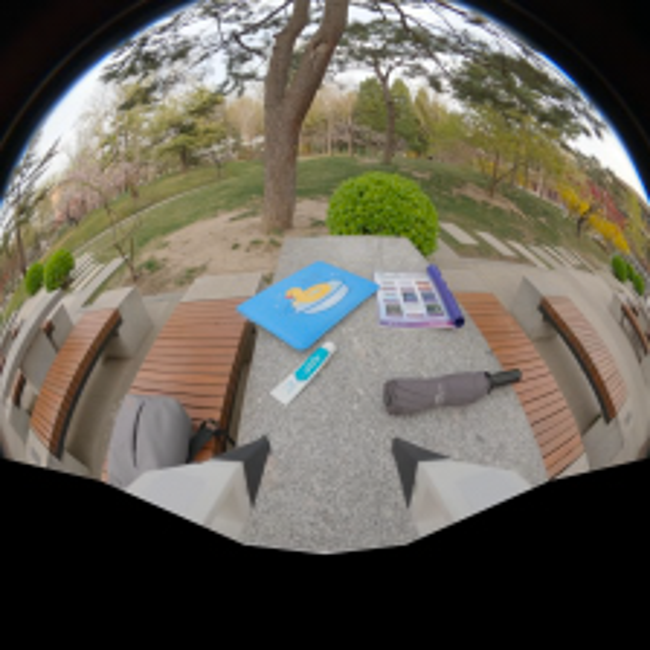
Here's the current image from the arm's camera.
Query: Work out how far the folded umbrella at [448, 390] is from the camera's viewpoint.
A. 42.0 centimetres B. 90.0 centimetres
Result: A. 42.0 centimetres
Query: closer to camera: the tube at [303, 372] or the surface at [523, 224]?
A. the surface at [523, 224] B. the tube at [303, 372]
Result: B. the tube at [303, 372]
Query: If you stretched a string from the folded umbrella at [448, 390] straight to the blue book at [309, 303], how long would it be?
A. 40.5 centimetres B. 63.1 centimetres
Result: A. 40.5 centimetres
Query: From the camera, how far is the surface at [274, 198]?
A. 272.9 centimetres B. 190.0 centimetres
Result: A. 272.9 centimetres
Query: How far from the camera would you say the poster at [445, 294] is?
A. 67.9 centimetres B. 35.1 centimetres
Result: A. 67.9 centimetres
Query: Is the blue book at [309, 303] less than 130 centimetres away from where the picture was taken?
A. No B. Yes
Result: B. Yes
